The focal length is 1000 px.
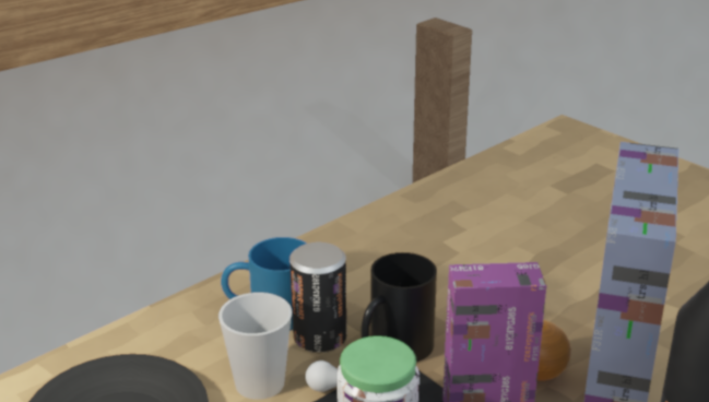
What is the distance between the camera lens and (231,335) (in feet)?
3.57

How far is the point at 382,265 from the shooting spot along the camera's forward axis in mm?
1197

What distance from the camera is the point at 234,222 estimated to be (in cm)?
270.7

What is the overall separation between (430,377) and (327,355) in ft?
0.42

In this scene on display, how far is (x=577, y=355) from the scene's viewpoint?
1.20 meters

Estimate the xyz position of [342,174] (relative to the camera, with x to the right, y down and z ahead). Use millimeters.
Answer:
(-36, -79, 2945)

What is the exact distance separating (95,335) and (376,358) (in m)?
0.40

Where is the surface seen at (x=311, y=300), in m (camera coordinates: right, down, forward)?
(-0.050, 0.117, 1.167)

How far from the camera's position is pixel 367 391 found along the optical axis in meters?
1.02

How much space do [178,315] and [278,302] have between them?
7.84 inches

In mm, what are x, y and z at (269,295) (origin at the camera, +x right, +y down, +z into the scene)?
(-98, 108, 1141)

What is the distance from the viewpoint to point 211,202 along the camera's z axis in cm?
280.2

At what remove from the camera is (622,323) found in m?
0.97

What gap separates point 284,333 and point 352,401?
0.388 ft

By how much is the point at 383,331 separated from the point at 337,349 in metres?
0.07

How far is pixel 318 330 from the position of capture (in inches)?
46.73

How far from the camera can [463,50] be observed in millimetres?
2529
